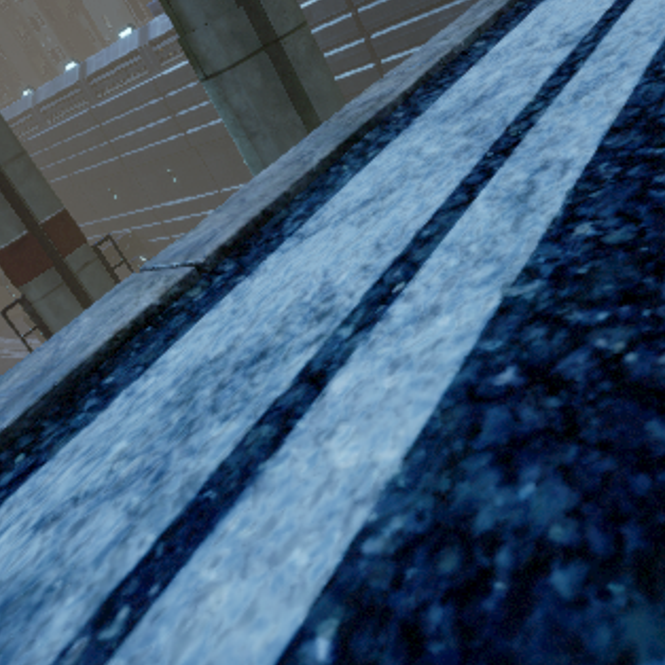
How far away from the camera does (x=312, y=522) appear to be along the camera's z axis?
70cm

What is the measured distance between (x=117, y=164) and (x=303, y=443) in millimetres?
37601

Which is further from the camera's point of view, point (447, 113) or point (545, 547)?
point (447, 113)

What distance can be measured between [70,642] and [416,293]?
573mm

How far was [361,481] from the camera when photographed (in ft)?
2.34

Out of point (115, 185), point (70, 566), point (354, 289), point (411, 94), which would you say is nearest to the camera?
point (70, 566)

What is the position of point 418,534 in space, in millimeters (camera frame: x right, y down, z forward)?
(75, 168, 624)

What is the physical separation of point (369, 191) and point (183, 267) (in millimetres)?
456

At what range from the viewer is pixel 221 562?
0.72 m

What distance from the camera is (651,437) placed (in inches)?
22.9

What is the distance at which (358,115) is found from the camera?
203 centimetres

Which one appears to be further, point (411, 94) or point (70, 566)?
point (411, 94)

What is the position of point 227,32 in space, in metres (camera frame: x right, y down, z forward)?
(-1.49, -4.26, 9.05)

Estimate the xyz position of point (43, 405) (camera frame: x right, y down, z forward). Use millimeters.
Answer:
(-527, 120, 1293)

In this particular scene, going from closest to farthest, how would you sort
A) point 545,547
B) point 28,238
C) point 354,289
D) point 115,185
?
point 545,547 < point 354,289 < point 28,238 < point 115,185

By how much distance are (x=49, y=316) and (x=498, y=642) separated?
1943cm

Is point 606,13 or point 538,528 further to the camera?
point 606,13

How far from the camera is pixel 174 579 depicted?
2.41 feet

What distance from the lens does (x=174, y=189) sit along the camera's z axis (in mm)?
34368

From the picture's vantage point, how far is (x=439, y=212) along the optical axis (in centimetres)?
117

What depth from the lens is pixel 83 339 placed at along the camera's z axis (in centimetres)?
144

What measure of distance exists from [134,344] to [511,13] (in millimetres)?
2038

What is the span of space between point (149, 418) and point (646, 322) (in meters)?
0.71
